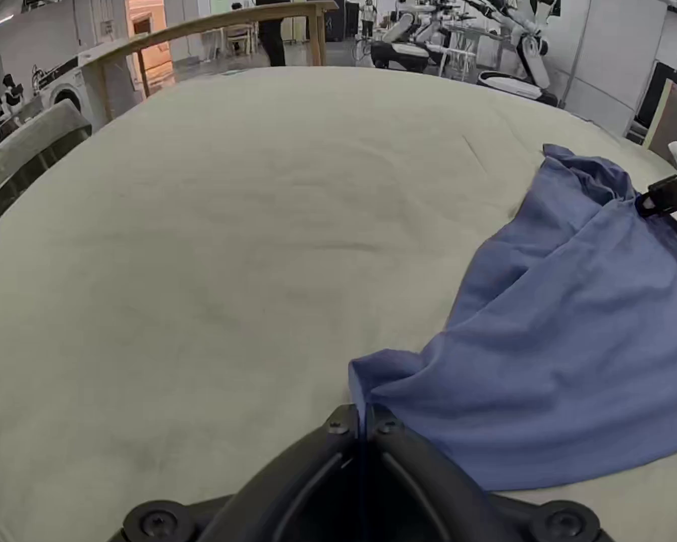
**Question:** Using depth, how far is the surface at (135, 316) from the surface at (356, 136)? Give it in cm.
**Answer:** 30.8 cm

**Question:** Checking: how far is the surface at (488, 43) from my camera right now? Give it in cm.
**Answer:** 286.6 cm

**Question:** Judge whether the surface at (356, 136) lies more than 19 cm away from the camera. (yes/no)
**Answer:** Yes

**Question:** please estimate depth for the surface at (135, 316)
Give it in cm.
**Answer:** 15.9 cm

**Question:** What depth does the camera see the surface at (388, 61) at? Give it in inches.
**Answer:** 110.9 in

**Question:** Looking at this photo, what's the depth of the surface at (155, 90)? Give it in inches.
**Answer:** 138.3 in

